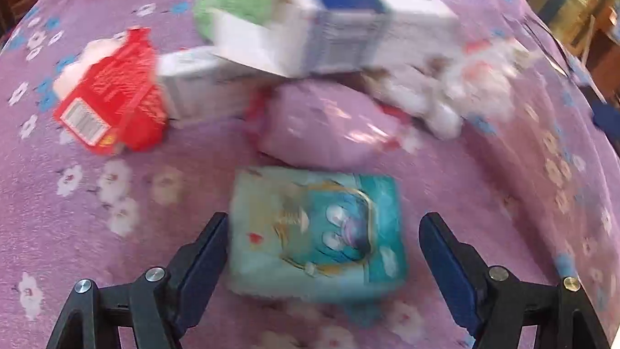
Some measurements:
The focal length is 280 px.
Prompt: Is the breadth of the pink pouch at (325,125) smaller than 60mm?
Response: Yep

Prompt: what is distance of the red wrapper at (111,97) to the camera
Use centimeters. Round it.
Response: 14cm

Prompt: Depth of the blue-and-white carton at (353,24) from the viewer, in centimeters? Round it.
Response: 10cm

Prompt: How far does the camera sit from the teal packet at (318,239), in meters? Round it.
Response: 0.11m

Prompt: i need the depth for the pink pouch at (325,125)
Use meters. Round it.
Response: 0.13m

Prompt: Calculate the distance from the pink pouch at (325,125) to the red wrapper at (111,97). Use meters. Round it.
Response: 0.14m

